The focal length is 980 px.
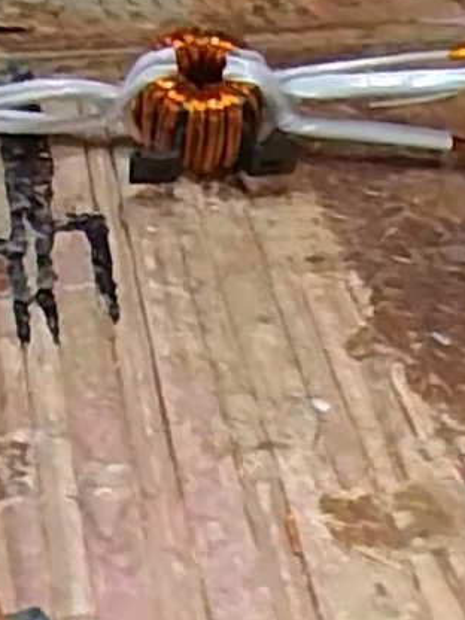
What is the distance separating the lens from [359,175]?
2.108 ft

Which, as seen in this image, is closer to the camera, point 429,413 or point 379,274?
point 429,413

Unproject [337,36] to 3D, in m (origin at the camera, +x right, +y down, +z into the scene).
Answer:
(0.082, -0.214, 0.758)

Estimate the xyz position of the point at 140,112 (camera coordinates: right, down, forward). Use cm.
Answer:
(-5.7, -12.4, 60.7)

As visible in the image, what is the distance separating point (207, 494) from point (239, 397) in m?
0.061

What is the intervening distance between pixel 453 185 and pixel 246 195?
0.453 ft

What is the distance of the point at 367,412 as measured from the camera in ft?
1.684

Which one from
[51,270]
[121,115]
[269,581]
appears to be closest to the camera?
[269,581]

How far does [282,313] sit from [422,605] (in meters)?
0.177

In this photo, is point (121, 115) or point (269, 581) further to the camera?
point (121, 115)

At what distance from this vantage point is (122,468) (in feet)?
1.558

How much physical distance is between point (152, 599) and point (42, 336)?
0.156m

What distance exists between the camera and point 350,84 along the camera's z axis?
609 mm

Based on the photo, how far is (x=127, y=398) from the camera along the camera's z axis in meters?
0.503

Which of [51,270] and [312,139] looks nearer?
[51,270]

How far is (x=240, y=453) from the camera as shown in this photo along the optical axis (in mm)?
487

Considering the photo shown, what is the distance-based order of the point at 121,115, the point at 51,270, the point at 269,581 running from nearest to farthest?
the point at 269,581
the point at 51,270
the point at 121,115

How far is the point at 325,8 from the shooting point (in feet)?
2.508

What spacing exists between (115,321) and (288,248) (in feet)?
0.389

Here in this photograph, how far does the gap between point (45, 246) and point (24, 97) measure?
0.103m

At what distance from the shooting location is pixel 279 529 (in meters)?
0.464

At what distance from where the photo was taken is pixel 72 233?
22.51 inches

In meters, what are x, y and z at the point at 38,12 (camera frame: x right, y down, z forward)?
(-0.147, -0.224, 0.724)
